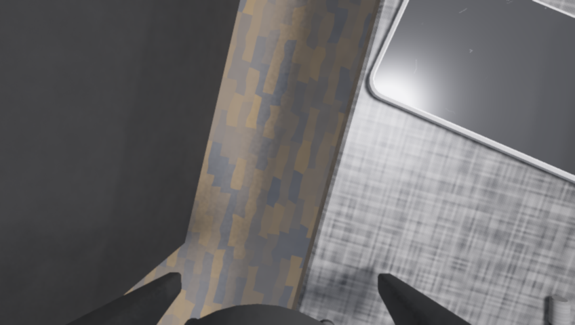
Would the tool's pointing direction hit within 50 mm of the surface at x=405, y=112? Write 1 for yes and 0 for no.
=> 0
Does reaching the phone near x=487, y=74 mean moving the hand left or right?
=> Right, I think.
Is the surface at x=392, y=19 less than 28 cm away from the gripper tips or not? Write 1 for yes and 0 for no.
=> 1
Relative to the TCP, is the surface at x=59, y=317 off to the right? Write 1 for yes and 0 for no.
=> 0
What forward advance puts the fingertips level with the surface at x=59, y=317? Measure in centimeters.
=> 22.3 cm in the pointing direction.
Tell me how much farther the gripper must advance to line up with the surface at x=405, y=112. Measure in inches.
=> About 0.4 in along the axis.
